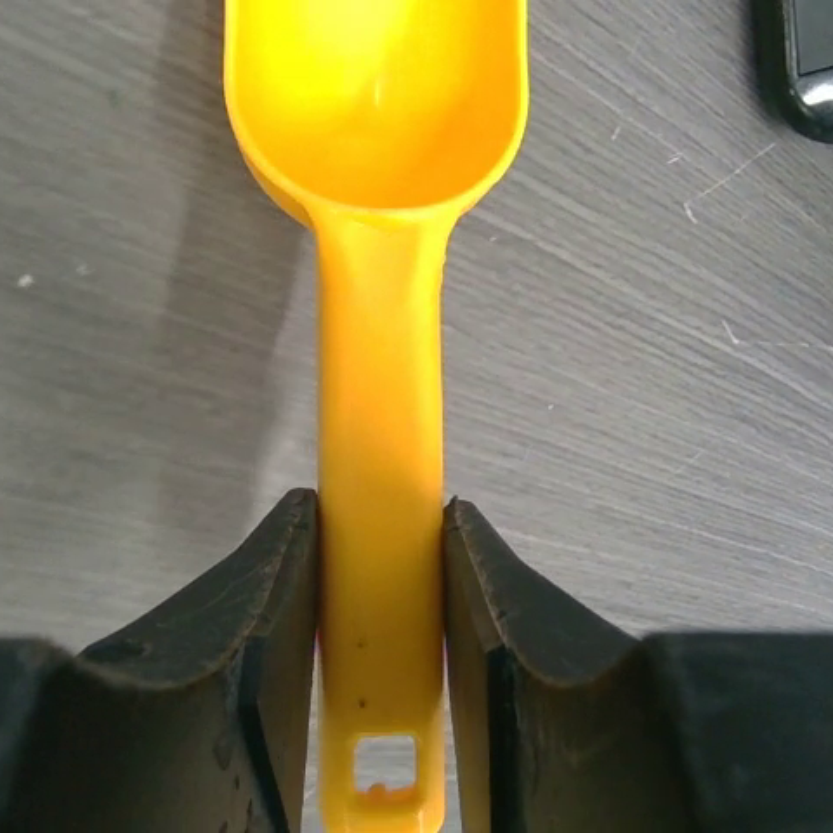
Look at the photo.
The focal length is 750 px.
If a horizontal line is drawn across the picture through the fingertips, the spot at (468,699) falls below it.
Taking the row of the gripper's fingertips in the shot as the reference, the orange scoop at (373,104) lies above it.
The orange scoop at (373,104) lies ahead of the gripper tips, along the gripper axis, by 6.9 centimetres.
